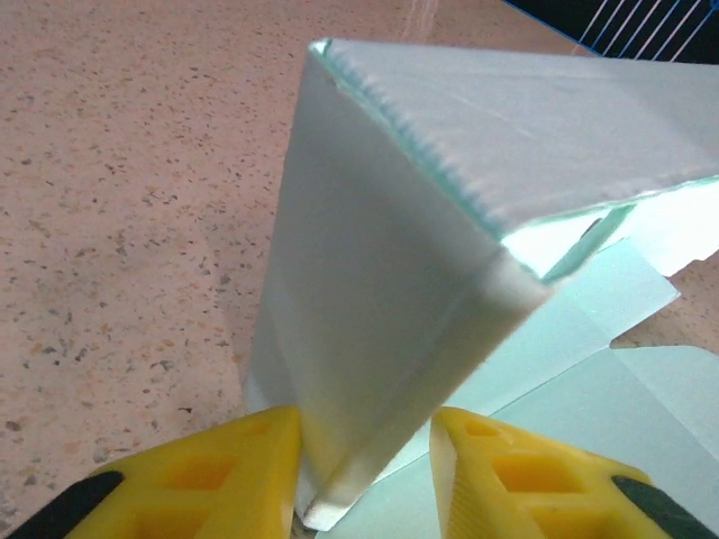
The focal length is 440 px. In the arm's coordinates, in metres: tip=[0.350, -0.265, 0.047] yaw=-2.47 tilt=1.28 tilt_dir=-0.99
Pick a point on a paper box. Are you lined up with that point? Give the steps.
Paper box: at (381, 281)
Spot straight below the gripper: (365, 429)
Gap right in the image ≈ -0.013 m, ignoring height (the point only appears right of the landing spot because of the viewpoint)
Gap up in the image ≈ -0.001 m
Image right, in the arm's axes = (cos(yaw), sin(yaw)) = (cos(-2.47), sin(-2.47)) = (-0.783, -0.622)
Image up, in the arm's axes = (-sin(yaw), cos(yaw)) = (0.622, -0.783)
Move = gap right × image right + gap up × image up = -0.013 × (-0.783, -0.622) + (-0.001) × (0.622, -0.783) = (0.010, 0.009) m
Goal = tip + move = (0.350, -0.265) + (0.010, 0.009) = (0.360, -0.256) m
Length of the move = √(0.010² + 0.009²) = 0.013 m
Lined up (within 0.02 m)? 0.013 < 0.02, so yes
